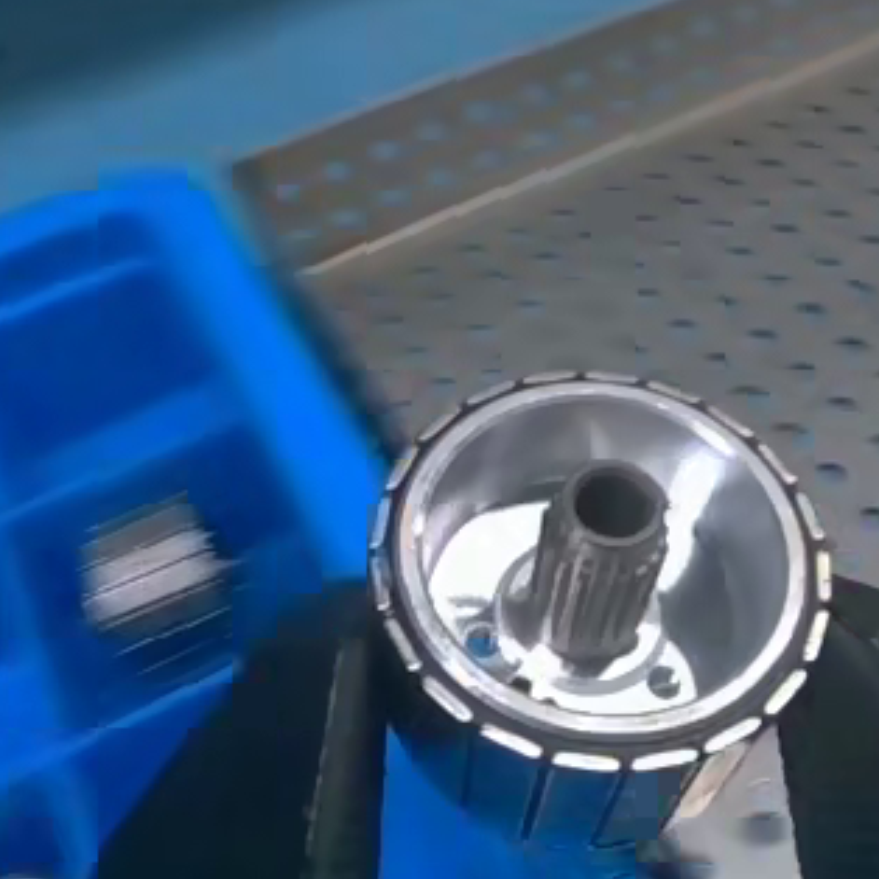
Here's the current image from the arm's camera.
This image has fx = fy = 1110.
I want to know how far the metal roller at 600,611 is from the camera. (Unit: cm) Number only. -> 9.0
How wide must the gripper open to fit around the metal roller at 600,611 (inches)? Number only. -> 1.5
